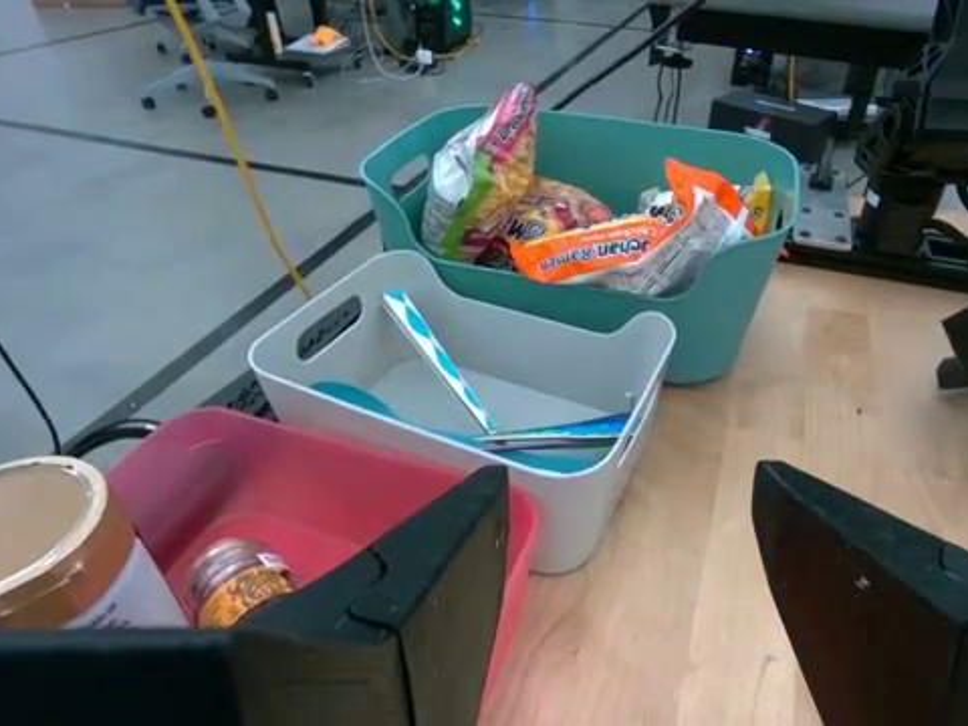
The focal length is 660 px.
Which is the closer of the white plastic bin at 553,374 and the tan-lidded jar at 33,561 to the gripper's fingertips?

tan-lidded jar

To reach the teal bin at 603,154, does the tan-lidded jar need to go left or right, judging by the image?

right

Destination is the tan-lidded jar. Moving the teal bin at 603,154 there: closer to the camera or farther from the camera?

closer

From what you can see on screen, is the teal bin at 603,154 up or down from the tan-lidded jar?

up

